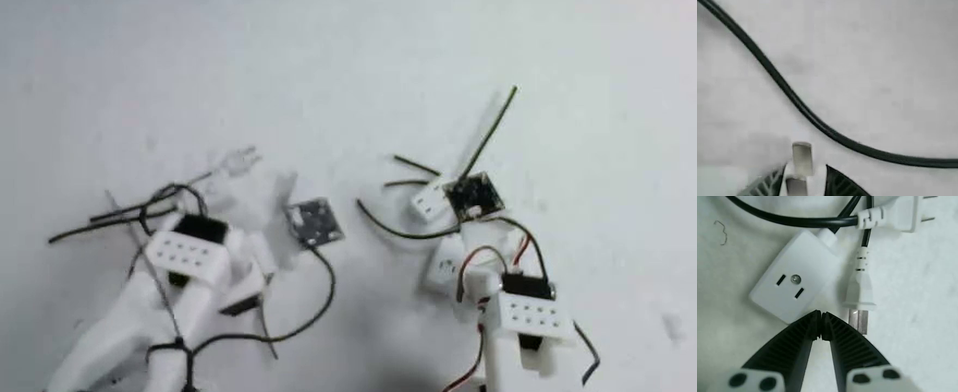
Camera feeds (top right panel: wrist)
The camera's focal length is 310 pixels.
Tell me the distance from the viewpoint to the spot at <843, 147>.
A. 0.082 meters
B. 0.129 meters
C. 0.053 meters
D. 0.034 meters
B
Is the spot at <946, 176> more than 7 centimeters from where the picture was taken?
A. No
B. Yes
B
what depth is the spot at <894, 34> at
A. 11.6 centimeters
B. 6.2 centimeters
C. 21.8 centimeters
A
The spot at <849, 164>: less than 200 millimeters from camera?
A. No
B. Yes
B
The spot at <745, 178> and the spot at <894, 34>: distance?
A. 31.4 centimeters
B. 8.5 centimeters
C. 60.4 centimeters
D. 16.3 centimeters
B
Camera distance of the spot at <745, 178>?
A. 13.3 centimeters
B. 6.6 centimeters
A
